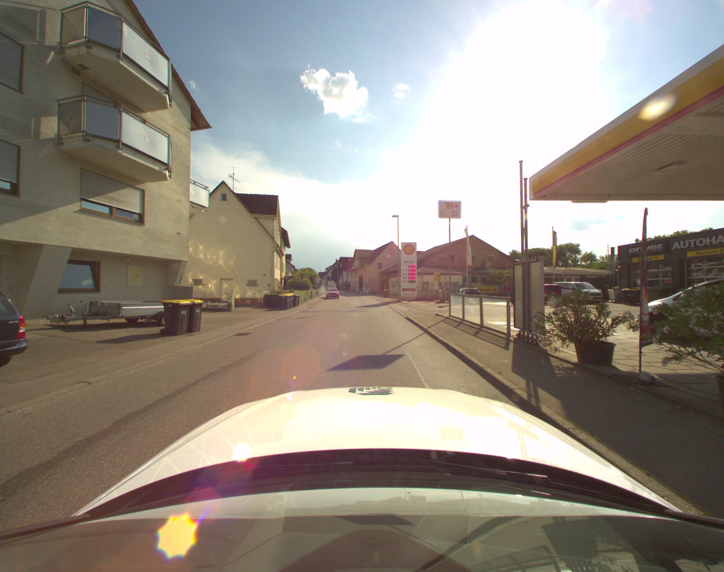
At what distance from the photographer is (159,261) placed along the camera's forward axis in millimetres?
12255

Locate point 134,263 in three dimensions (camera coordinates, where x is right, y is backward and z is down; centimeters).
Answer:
(-962, -1121, -85)

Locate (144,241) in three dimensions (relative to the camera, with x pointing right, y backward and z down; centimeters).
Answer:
(-868, -1055, -164)

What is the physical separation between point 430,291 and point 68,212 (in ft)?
88.8

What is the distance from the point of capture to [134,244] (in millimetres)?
10236

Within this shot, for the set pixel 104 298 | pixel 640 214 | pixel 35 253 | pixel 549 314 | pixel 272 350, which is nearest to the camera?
pixel 640 214

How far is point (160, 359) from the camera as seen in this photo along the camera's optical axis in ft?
19.5

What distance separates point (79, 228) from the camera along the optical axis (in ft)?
28.3

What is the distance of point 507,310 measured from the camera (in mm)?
7189

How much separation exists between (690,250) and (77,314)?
34.2 meters

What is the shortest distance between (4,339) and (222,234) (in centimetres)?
1980

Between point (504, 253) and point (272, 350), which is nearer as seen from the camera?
point (272, 350)

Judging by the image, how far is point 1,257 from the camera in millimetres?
7805

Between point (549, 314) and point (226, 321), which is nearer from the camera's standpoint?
point (549, 314)

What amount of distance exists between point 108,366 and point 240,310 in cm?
1434

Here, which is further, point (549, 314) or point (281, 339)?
point (281, 339)

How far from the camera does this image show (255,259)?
2334cm

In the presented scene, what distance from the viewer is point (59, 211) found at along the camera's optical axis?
8.16 meters

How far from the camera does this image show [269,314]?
1644cm

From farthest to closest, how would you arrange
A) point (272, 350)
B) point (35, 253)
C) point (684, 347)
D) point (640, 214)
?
point (35, 253)
point (272, 350)
point (640, 214)
point (684, 347)

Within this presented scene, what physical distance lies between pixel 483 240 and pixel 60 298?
164ft

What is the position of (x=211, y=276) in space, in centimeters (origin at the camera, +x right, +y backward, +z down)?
(-1293, -2246, -63)

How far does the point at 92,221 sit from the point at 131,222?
1.34 meters
